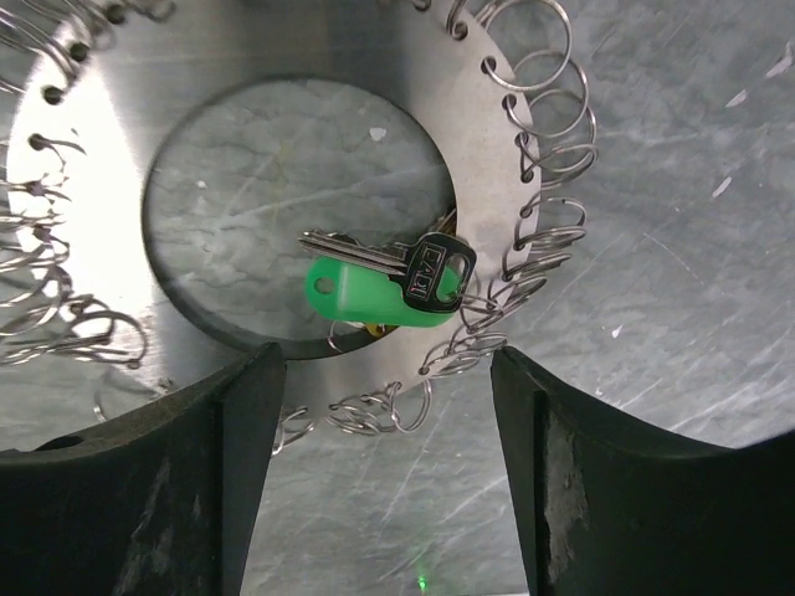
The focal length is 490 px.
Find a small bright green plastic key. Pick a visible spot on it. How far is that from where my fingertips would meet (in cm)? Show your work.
Where the fingertips would meet: at (396, 349), depth ~ 14.9 cm
Small bright green plastic key: at (343, 291), depth ~ 15.0 cm
Forward = object depth - fingertip depth = 15.0 - 14.9 = 0.1 cm
Right of the fingertips ~ -1.6 cm
Down from the fingertips ~ -1.8 cm
Straight-line distance = sqrt(forward**2 + right**2 + down**2) = sqrt(0.1**2 + (-1.6)**2 + (-1.8)**2) = 2.4 cm
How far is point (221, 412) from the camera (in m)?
0.10
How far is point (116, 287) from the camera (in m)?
0.14
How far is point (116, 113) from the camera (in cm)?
11.1
